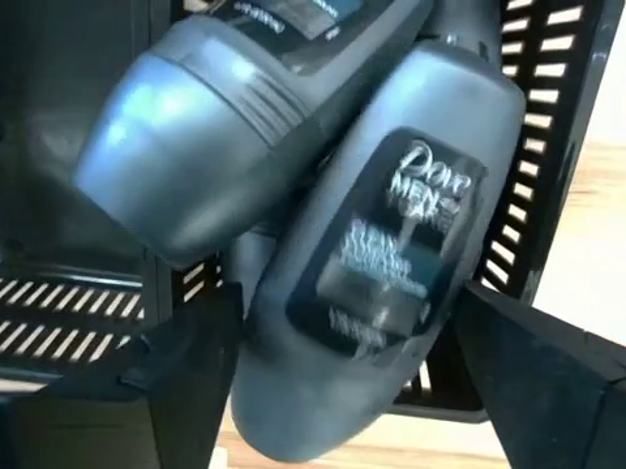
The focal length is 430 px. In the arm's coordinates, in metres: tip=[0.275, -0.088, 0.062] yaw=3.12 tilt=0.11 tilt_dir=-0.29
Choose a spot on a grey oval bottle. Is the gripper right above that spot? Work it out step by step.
Grey oval bottle: pixel (365, 261)
Going straight down, the gripper lands at: (357, 306)
Gap right in the image ≈ 0.001 m
Gap up in the image ≈ 0.020 m
Image right, in the arm's axes = (cos(yaw), sin(yaw)) = (cos(3.12), sin(3.12)) = (-1.000, 0.022)
Image up, in the arm's axes = (-sin(yaw), cos(yaw)) = (-0.022, -1.000)
Move = gap right × image right + gap up × image up = 0.001 × (-1.000, 0.022) + 0.020 × (-0.022, -1.000) = (-0.001, -0.020) m
Goal = tip + move = (0.275, -0.088) + (-0.001, -0.020) = (0.274, -0.108) m
Length of the move = √((-0.001)² + (-0.020)²) = 0.02002 m
Lined up (within 0.02 m)? 0.02002 ≥ 0.02, so no
